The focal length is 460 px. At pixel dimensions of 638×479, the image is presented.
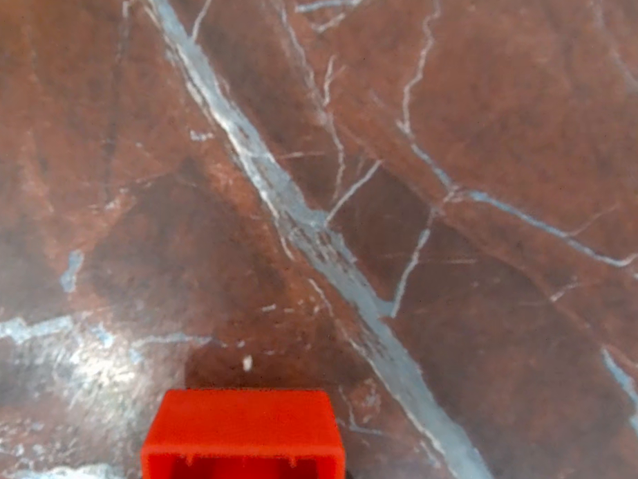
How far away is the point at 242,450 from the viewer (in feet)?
0.239

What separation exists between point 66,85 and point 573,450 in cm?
12.1

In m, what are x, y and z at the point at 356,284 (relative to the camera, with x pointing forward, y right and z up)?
(0.094, 0.007, -0.008)

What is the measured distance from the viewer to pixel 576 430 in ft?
0.336

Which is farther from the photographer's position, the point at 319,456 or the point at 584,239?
the point at 584,239

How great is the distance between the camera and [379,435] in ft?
0.325

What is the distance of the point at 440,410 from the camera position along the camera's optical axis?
0.099m

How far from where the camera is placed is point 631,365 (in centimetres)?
10.1

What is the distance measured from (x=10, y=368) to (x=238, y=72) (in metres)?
0.074

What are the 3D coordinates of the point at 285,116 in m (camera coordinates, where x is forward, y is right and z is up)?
(0.087, -0.007, 0.022)

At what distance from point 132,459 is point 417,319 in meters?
0.065

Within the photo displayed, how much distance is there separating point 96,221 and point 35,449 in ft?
0.160

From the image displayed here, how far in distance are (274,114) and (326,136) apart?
0.035ft

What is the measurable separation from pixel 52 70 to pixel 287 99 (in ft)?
0.148

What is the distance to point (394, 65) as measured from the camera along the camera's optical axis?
0.088 meters

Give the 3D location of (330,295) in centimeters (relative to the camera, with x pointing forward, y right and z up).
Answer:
(9.3, 0.1, -1.0)

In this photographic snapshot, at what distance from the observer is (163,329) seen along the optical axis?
0.298 feet

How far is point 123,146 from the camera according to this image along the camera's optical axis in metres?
0.085

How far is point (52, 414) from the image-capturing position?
0.091m
